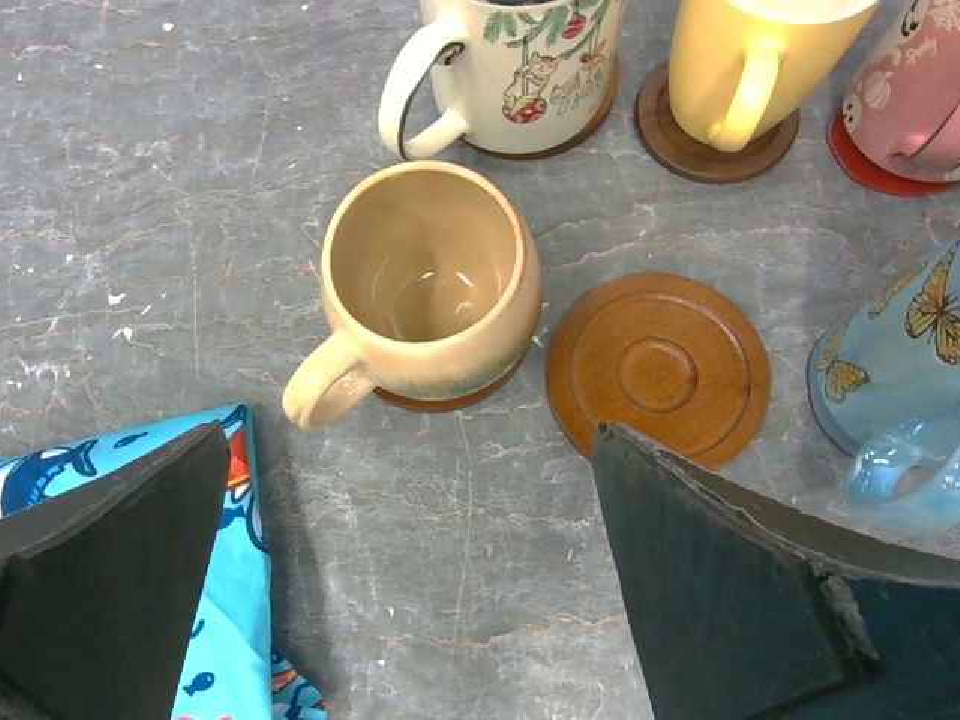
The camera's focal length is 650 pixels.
- Starting at the beige cup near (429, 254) and applying the offset to the light blue mug twice, on which side of the light blue mug do you land, right or left?
- Right
- If a gradient fades the image to black at its bottom edge, which of the beige cup or the light blue mug would be dimmed more?
- The light blue mug
- Which direction should the light blue mug be nudged, right or left, to bring it sideways toward the beige cup in the picture?
- Left
